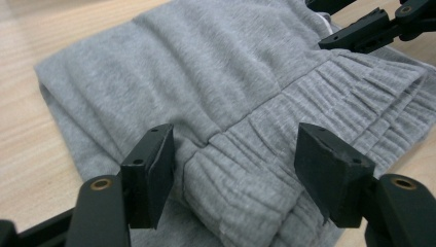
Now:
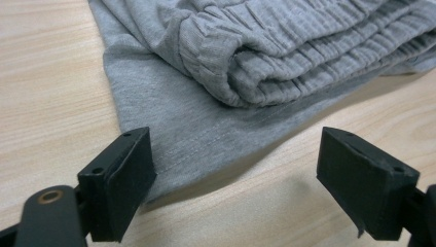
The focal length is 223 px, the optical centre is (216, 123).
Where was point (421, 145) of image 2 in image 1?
out of view
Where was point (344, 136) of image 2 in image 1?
on the gripper
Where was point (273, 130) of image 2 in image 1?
out of view
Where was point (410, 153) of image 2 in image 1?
out of view
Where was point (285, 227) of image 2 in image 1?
out of view
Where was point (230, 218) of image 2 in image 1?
out of view
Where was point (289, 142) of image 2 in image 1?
out of view
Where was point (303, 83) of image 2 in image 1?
out of view
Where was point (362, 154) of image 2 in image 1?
on the gripper
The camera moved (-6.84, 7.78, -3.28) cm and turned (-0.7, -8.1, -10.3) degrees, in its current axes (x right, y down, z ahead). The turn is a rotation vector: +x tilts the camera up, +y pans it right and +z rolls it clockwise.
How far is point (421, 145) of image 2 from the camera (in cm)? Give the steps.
In image 1: out of view, so can't triangulate
Depth by eye ≈ 12.2 cm
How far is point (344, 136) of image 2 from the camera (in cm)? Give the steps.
In image 1: it moves with the camera, so can't triangulate
Depth by eye ≈ 7.7 cm
